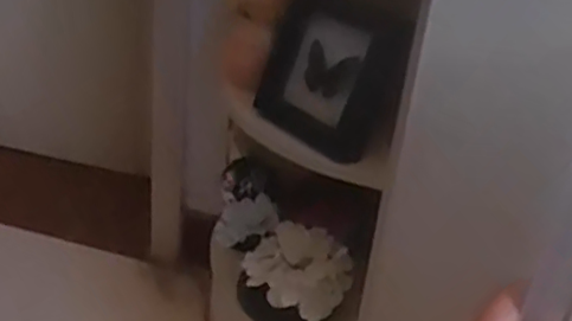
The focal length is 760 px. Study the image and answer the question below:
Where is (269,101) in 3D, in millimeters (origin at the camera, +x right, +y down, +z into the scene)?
(-22, -75, 978)

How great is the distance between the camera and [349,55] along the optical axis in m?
0.935

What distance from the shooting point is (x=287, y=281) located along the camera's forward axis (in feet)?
3.161

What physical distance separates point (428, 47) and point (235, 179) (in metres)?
0.453

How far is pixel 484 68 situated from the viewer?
0.820m

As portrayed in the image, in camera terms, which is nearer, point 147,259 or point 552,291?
point 552,291

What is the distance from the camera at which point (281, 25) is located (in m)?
0.998

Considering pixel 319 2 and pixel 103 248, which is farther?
pixel 103 248

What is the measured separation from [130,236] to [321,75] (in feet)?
1.887

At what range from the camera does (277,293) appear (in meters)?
0.984

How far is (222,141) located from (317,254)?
279mm

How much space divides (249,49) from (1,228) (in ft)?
2.147

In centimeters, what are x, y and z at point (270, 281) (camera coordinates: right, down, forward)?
(-2.1, 16.0, 100.7)

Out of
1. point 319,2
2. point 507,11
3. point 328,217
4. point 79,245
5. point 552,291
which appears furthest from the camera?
point 79,245

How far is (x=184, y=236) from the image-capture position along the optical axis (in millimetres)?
1351

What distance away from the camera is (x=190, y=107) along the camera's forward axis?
119.8 cm

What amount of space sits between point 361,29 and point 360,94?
0.075 metres

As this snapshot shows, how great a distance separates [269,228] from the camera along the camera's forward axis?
1.068 metres

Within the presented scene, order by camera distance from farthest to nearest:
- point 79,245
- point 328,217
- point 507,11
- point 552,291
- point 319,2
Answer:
1. point 79,245
2. point 328,217
3. point 319,2
4. point 507,11
5. point 552,291

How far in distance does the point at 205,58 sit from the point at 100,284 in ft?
1.656

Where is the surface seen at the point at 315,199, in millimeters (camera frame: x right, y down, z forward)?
(42, 57, 1122)
